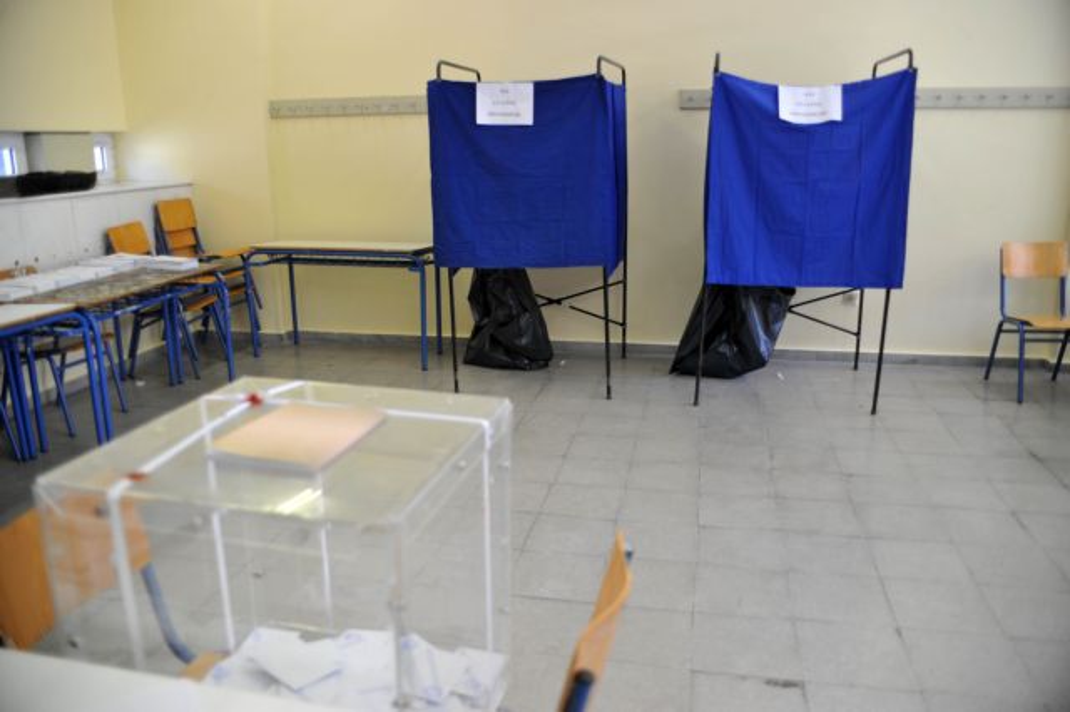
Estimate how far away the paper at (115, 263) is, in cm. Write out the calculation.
Opposite edges: (81, 266), (142, 256)
True size ≈ 37.5 cm
Apparent size = √((142 − 81)² + (266 − 256)²) = 62 px
Focal length ≈ 830 px
Depth = focal length × true size / apparent size = 830 × 37.5 / 62 = 502.0 cm
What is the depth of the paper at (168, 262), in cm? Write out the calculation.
Opposite edges: (143, 260), (200, 265)
True size ≈ 34.4 cm
Apparent size = √((200 − 143)² + (265 − 260)²) = 57 px
Depth = focal length × true size / apparent size = 830 × 34.4 / 57 = 500.9 cm
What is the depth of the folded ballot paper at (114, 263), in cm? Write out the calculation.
Opposite edges: (80, 262), (147, 258)
True size ≈ 41.5 cm
Apparent size = √((147 − 80)² + (262 − 258)²) = 67 px
Depth = focal length × true size / apparent size = 830 × 41.5 / 67 = 514.1 cm
